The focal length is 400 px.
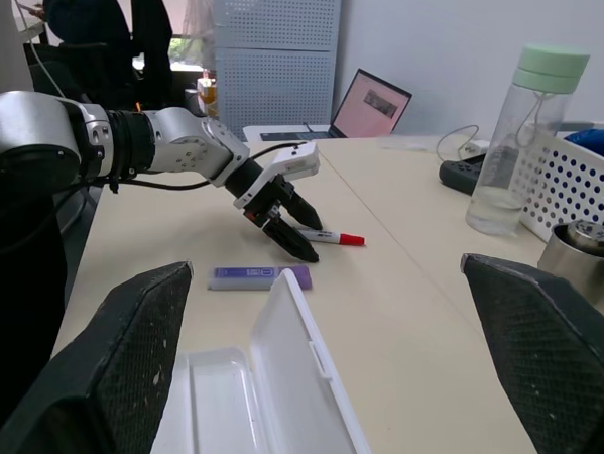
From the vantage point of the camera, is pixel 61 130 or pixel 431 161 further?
pixel 431 161

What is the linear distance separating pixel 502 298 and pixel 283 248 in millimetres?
406

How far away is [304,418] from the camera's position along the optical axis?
245mm

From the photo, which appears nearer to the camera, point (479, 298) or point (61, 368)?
point (61, 368)

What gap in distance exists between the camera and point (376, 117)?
1086mm

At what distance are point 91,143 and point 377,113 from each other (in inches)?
34.46

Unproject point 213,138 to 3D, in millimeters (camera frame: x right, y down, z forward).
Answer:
(-93, -92, 416)

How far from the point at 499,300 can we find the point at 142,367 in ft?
0.241

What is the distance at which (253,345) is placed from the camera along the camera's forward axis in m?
0.346

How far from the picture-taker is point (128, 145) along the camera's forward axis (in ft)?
1.194

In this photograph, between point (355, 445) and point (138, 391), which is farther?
point (355, 445)

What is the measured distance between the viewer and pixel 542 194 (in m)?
0.544

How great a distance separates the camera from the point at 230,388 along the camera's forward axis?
313 millimetres

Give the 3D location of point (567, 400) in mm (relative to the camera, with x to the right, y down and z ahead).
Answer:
(44, 29, 66)

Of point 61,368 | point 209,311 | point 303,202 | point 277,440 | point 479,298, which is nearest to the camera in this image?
point 61,368

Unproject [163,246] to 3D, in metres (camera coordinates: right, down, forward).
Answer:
(-0.164, 0.024, 0.465)

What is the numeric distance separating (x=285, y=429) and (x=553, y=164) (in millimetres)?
482

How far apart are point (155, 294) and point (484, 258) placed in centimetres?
7.6

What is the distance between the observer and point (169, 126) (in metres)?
0.383

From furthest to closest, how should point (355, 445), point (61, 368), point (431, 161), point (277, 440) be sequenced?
point (431, 161) → point (277, 440) → point (355, 445) → point (61, 368)

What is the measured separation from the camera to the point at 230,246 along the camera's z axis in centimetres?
47.8

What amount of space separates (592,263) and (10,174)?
0.536 meters

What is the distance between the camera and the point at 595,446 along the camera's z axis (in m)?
0.063
